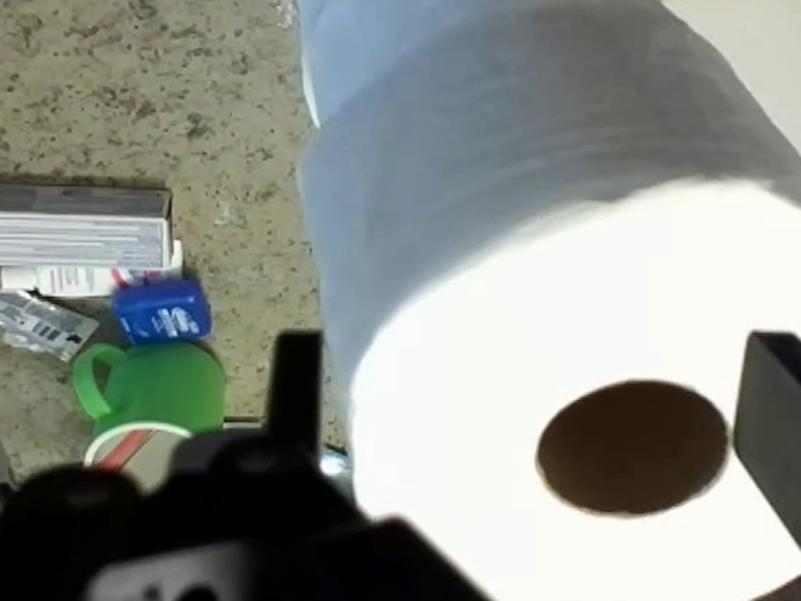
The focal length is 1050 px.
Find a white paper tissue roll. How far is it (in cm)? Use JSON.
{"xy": [573, 218], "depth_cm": 20.1}
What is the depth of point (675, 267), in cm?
20.5
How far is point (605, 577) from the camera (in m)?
0.248
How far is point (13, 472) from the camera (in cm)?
71.6
